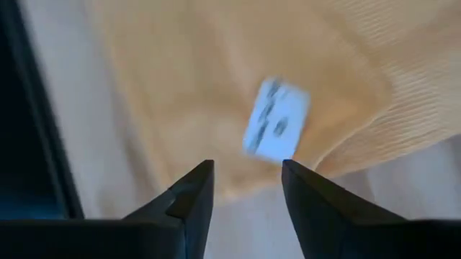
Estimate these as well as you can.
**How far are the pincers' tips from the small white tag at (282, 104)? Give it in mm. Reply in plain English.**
From the end effector fingertips to the small white tag at (282, 104) it is 79 mm.

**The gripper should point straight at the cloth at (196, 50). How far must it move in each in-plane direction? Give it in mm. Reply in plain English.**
To line the gripper up with the cloth at (196, 50), it should move 36 mm to the left and 50 mm up.

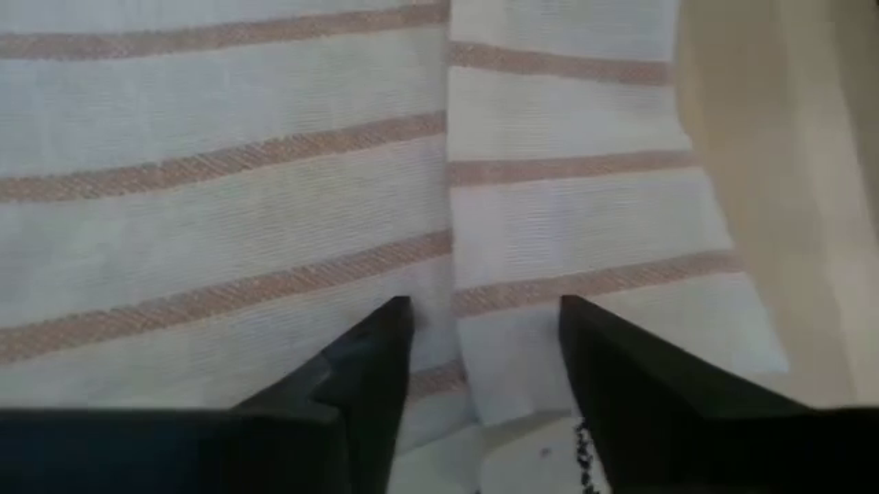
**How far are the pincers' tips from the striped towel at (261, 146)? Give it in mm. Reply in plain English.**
From the end effector fingertips to the striped towel at (261, 146) it is 67 mm.

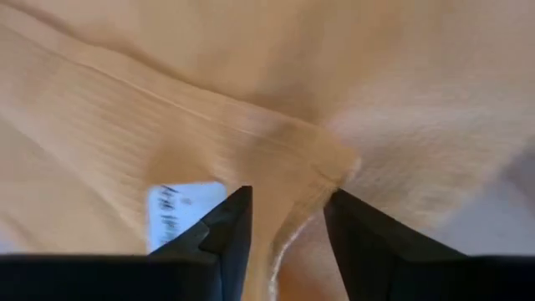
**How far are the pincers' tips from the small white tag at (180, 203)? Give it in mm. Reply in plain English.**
From the end effector fingertips to the small white tag at (180, 203) it is 54 mm.

